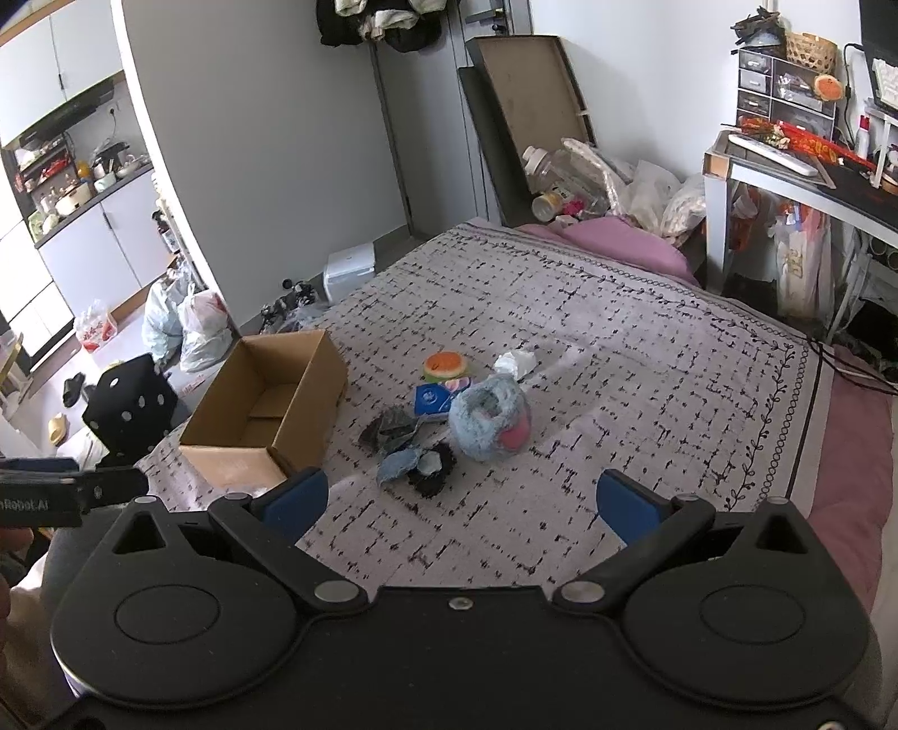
Nearer to camera: the cardboard box seen at (263, 421), or the light blue plush toy? the light blue plush toy
I need the width of the light blue plush toy. 80 mm
So how far is the light blue plush toy seen at (488, 416) from the cardboard box seen at (263, 421)? 337 mm
